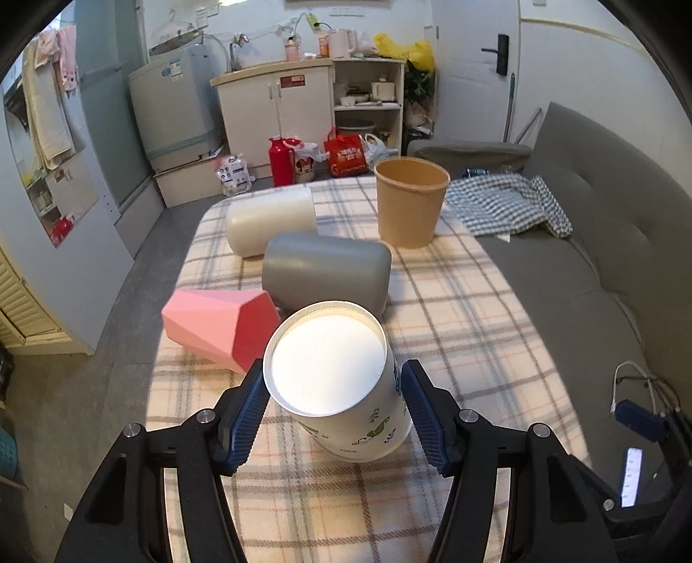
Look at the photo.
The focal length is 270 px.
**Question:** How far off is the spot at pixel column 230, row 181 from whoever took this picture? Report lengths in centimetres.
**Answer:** 150.7

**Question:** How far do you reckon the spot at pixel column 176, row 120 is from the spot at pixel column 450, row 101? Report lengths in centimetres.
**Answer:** 180.7

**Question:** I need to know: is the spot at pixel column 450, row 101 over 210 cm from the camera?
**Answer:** No.

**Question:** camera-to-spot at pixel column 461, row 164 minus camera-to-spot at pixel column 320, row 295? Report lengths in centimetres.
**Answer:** 61.5

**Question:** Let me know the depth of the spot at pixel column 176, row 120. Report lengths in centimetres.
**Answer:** 115.6

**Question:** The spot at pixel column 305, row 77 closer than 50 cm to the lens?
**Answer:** No.

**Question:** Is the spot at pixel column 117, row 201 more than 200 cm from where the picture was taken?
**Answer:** No.

